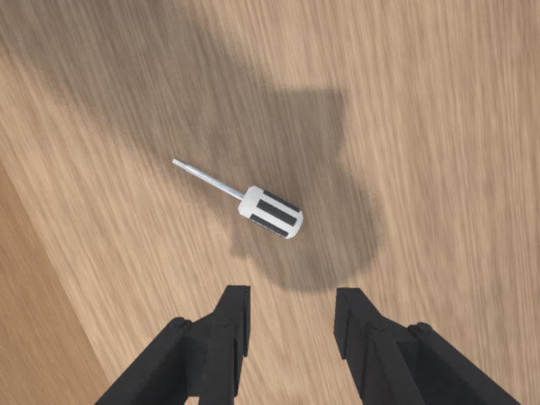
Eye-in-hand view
Depth comparison of the screwdriver at (256,204) and the point at (33,368): the farther is the point at (33,368).
The scene depth at the point at (267,178) is 20.0 centimetres.
The camera is separated from the point at (23,160) by 20.0 centimetres.
The distance from the camera to the point at (147,160) comes out to 19.8 centimetres.
